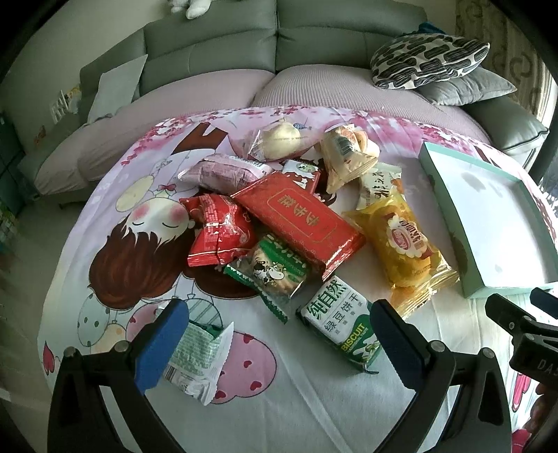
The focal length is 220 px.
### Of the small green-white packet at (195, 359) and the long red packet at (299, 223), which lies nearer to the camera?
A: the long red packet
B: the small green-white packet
B

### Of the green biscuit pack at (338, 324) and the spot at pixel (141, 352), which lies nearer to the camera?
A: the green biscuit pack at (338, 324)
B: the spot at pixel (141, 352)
B

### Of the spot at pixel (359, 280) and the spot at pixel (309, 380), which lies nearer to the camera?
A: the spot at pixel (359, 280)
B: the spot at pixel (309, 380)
B

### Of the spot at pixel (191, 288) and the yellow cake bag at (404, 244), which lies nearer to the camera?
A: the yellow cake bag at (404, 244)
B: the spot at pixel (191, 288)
A

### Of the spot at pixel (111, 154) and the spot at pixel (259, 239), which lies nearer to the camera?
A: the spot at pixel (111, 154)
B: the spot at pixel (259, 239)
B

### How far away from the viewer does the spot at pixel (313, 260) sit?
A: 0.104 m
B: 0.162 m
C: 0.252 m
B

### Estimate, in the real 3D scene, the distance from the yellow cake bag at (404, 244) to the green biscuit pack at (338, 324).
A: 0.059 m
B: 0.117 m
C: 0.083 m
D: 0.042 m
C

